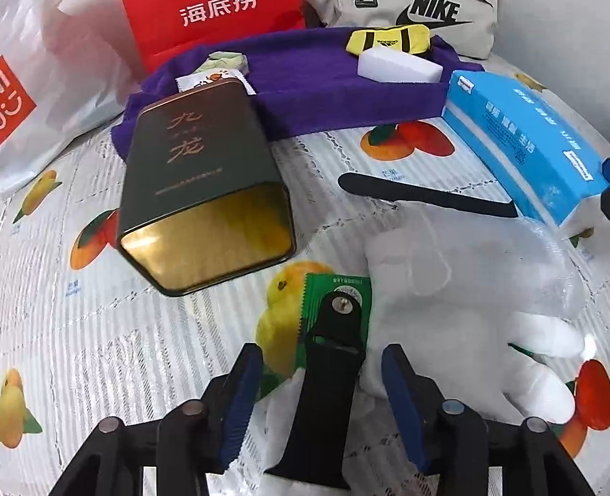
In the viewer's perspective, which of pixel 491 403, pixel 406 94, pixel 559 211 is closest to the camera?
pixel 491 403

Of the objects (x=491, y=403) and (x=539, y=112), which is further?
(x=539, y=112)

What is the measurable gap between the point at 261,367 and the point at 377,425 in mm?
59

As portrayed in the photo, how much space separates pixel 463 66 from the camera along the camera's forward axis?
25.2 cm

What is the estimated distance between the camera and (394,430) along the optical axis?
0.11 metres

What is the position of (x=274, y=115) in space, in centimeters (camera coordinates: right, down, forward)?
(-2.4, -10.1, 21.0)

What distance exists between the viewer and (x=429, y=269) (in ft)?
0.44

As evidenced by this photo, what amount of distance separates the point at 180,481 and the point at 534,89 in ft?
1.93

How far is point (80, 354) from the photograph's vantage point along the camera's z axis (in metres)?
0.14

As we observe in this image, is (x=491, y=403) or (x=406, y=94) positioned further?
(x=406, y=94)

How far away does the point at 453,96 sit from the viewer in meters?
0.21

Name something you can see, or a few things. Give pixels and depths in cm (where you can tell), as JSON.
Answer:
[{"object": "blue tissue pack", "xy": [524, 144], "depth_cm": 15.3}, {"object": "purple towel", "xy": [317, 86]}, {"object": "white Miniso bag", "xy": [10, 91]}, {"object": "green sachet", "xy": [314, 294], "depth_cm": 15.2}, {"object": "beige Nike bag", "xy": [404, 4]}, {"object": "dark green tea tin", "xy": [202, 182], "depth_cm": 11.5}]

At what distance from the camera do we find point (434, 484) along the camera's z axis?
92 millimetres

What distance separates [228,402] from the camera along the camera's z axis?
7.8 cm

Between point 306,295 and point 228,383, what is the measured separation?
0.239ft

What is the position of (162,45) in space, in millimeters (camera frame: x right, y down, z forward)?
(-190, -270, 288)

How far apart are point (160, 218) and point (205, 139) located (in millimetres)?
48

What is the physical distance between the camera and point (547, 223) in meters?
0.15
